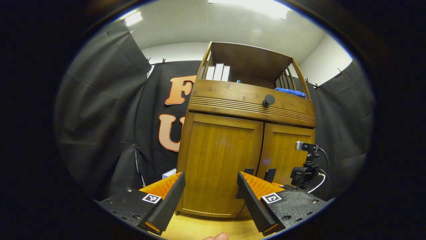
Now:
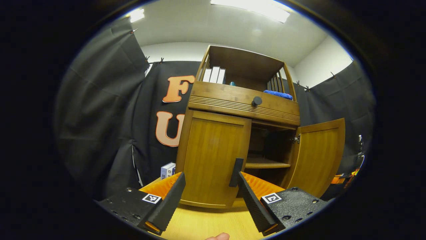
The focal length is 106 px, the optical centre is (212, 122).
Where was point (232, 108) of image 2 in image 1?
[239, 109]
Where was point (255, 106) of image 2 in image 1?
[266, 106]
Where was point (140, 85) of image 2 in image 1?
[142, 87]
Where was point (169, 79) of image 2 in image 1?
[172, 80]
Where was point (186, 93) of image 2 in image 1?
[189, 94]
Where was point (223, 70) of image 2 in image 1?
[227, 67]
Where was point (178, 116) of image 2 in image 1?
[181, 119]
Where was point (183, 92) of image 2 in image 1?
[186, 93]
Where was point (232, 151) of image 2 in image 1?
[240, 159]
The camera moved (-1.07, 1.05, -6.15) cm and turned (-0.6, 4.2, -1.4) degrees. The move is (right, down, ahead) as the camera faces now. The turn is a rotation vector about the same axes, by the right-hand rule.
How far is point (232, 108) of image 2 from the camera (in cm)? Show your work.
In image 1: (239, 109)
Lens distortion: small
Corrected for the turn = (239, 109) rotated by (0.6, -4.2, 1.4) degrees = (231, 109)
Parallax in x = 231 - 232 = -1 px, too small to triangulate
Estimated depth ≈ 40.8 cm
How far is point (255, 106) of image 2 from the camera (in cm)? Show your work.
In image 1: (266, 106)
Lens distortion: too large to triangulate
Estimated depth ≈ 40.9 cm
